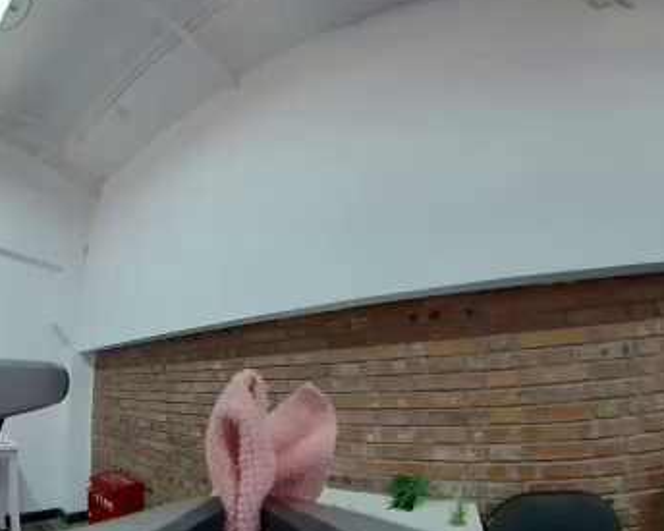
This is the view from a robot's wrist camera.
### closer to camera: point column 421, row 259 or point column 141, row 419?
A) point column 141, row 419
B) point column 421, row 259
B

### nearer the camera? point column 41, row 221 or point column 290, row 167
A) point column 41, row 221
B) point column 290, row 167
B

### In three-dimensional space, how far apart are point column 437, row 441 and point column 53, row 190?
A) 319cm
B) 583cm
A

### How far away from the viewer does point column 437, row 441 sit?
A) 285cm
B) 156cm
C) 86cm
C

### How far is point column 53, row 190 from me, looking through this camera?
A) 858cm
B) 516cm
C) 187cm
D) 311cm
C

